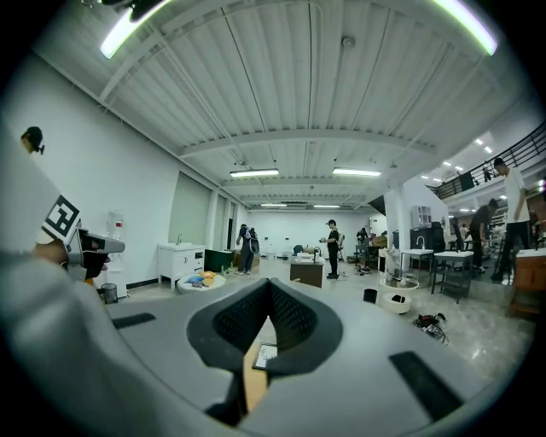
In this image, the depth of the surface at <222, 210> is roughly 16.2 feet.
From the surface at <174, 277> to the surface at <222, 210> it is 10.9 feet.
A string stretched from the surface at <318, 166> to the surface at <212, 109> would measure 8.7 feet.
Measured from the camera, the closer of the surface at <318, 166> and the surface at <363, 206> is the surface at <318, 166>.
